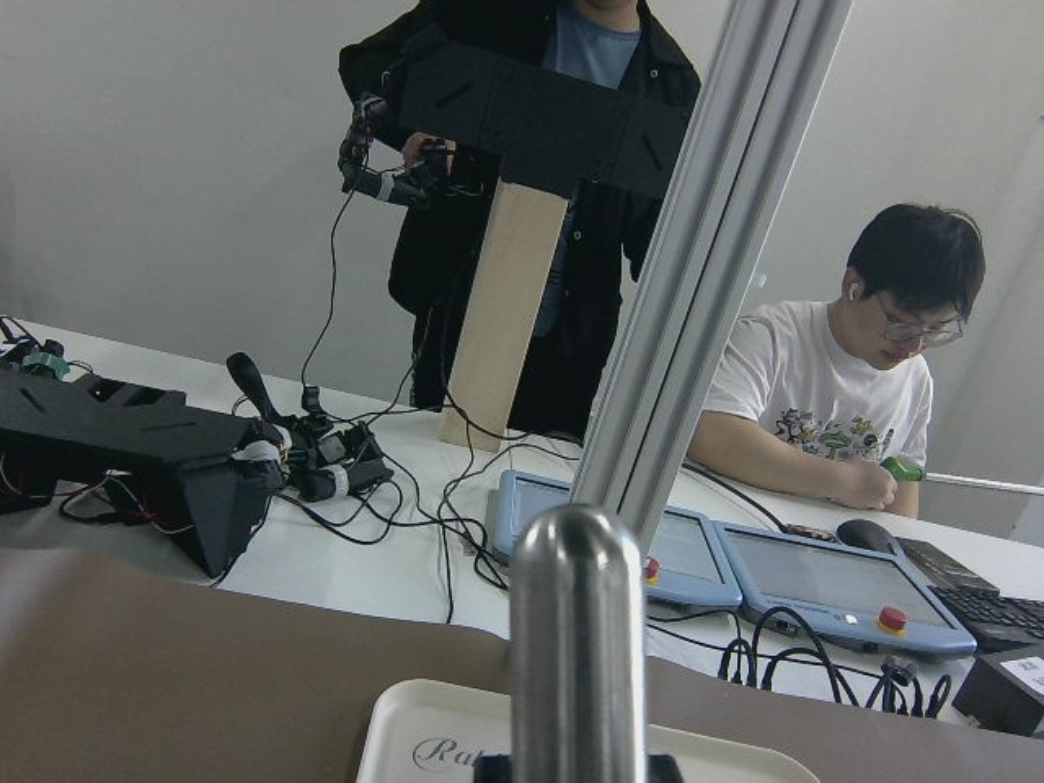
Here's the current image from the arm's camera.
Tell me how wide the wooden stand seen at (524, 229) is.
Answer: 97 mm
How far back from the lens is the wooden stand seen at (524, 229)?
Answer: 1061 mm
